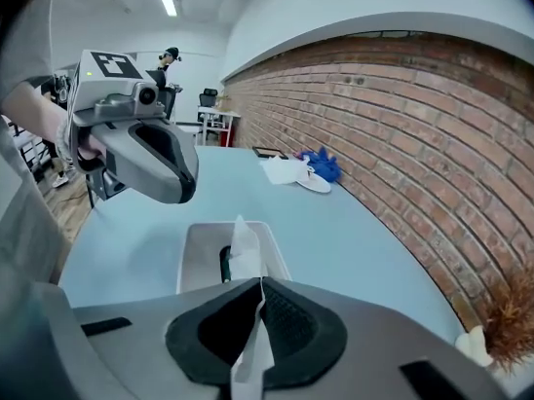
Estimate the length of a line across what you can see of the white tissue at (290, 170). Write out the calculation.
Physical span ≈ 15.6 cm
Edges: (264, 170), (307, 170)
Span in pixels = 307 - 264 = 43 px
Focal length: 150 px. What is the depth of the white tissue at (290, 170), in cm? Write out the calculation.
Depth = focal length × physical span / span in pixels = 150 × 15.6 / 43 = 54.4 cm
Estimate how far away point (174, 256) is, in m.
0.211
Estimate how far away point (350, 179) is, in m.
0.561
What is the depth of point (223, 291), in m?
0.084
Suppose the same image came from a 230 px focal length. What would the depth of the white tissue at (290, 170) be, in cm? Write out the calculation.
Depth = focal length × physical span / span in pixels = 230 × 15.6 / 43 = 83.4 cm
